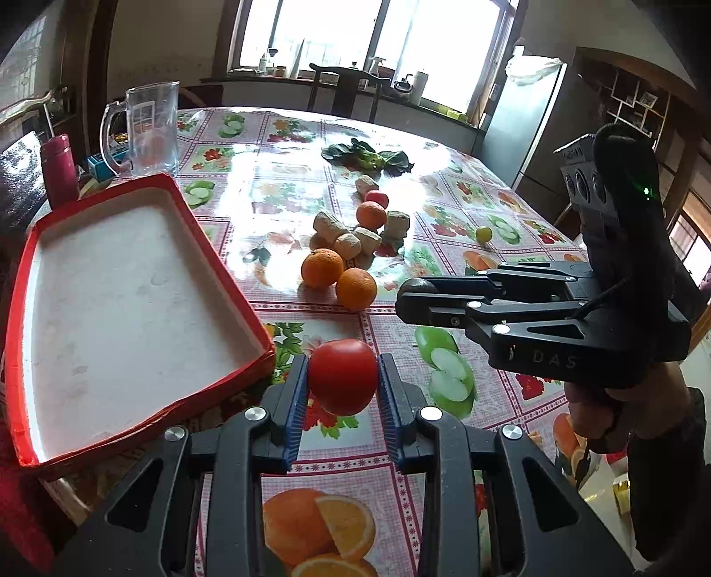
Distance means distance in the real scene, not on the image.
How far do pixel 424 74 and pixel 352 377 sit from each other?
1.955 metres

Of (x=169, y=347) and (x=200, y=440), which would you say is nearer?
(x=200, y=440)

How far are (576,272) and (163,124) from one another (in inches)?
18.59

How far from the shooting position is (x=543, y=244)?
39.9cm

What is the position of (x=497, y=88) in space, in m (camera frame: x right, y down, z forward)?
(1.092, -1.427, 1.287)

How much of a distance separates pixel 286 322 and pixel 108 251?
0.685 ft

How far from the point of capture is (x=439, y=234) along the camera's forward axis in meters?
0.363

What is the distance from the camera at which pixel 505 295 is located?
155mm

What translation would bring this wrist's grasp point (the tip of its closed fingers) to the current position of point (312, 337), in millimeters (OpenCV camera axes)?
(-21, -1, 70)

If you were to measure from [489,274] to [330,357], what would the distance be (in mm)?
120

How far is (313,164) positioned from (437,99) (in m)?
1.700

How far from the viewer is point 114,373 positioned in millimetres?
134

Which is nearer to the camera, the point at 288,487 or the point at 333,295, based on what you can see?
the point at 288,487

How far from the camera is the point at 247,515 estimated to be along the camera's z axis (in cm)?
4.1

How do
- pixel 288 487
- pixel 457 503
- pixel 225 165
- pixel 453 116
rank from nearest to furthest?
pixel 457 503 → pixel 288 487 → pixel 225 165 → pixel 453 116

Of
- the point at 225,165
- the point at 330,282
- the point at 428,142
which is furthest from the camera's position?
the point at 428,142

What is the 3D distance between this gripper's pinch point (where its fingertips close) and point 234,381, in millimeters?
61

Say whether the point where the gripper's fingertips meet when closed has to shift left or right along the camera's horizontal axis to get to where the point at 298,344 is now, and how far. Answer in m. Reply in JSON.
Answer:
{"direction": "left", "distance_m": 0.031}

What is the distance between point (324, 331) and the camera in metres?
0.207

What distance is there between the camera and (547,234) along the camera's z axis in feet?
1.403

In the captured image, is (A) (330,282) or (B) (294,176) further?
(B) (294,176)

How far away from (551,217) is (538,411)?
1.763 meters

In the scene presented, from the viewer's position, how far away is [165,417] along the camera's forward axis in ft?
0.352

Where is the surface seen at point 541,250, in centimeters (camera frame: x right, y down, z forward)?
(35.3, -7.2, 38.7)

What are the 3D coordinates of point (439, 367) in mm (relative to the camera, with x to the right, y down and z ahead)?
(78, 62, 204)

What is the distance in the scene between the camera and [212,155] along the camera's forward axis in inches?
15.49

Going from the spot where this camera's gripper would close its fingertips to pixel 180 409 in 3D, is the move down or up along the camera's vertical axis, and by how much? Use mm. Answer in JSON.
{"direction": "down", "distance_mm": 27}
